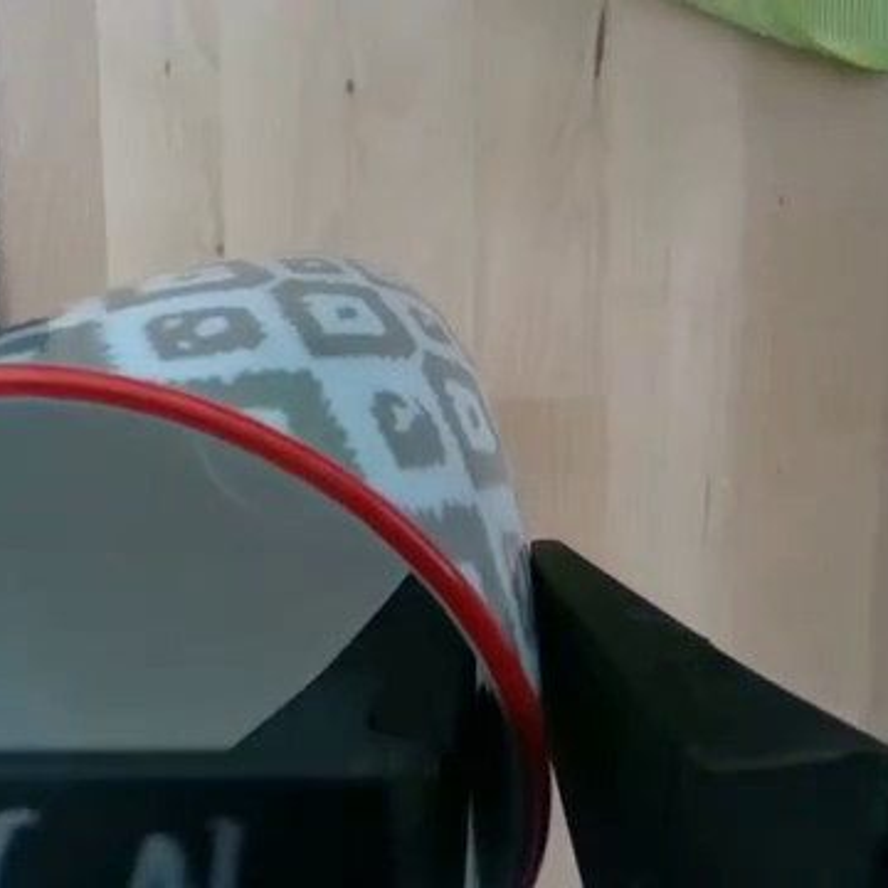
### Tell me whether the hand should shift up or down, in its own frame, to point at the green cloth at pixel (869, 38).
Up

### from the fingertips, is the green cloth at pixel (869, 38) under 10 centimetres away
No

